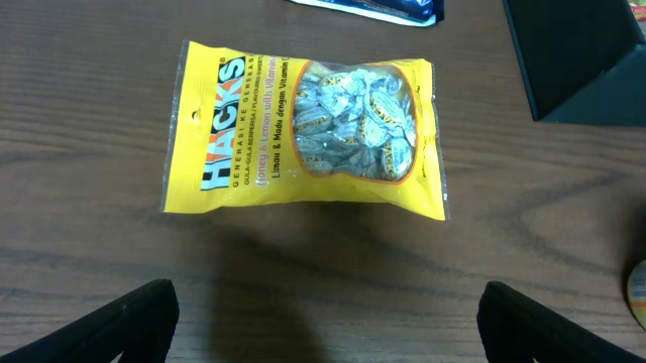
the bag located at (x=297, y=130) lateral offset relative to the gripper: 0.6 in left.
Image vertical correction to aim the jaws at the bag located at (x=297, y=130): Up.
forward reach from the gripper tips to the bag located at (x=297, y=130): 4.3 in.
